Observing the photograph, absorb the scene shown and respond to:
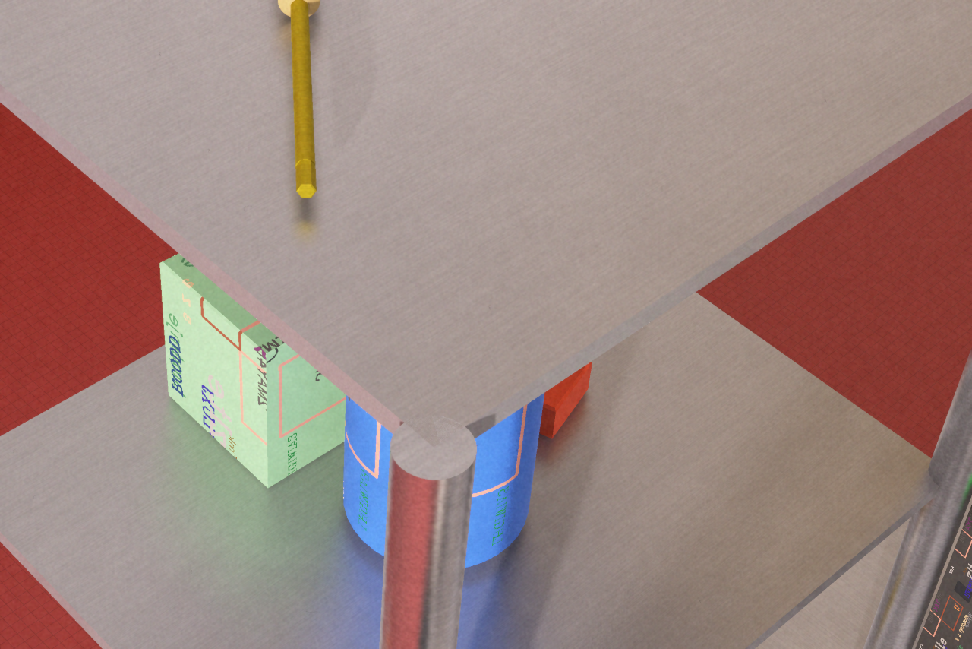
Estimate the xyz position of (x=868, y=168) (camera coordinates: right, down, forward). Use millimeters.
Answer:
(105, -43, 509)

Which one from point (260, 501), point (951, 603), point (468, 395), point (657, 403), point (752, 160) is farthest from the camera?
point (951, 603)

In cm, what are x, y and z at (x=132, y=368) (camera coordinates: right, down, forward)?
(-14.4, 1.8, 75.2)

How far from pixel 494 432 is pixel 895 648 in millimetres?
268

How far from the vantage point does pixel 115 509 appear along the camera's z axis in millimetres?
698

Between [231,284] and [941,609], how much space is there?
1.709 ft

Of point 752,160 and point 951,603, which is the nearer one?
point 752,160

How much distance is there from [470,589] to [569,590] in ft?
0.12

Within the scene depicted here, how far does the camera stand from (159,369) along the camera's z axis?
75.2 centimetres

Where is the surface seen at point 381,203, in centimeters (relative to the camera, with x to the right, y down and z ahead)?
(-2.7, -3.1, 47.9)

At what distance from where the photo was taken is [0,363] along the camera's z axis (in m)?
2.30

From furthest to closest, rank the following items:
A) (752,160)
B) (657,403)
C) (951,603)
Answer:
(951,603)
(657,403)
(752,160)

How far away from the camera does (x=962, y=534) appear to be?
0.84 meters

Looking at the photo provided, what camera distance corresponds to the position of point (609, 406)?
2.479ft

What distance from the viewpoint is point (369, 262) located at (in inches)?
18.21

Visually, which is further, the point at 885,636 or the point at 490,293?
the point at 885,636

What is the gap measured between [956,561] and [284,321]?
0.50 m

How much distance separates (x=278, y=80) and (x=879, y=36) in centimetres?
18.0

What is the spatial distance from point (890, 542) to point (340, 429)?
0.42 meters

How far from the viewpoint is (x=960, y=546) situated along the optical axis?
844 millimetres

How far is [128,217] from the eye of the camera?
2.51m

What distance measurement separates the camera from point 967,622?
0.86 meters

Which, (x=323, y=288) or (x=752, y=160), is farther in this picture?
(x=752, y=160)
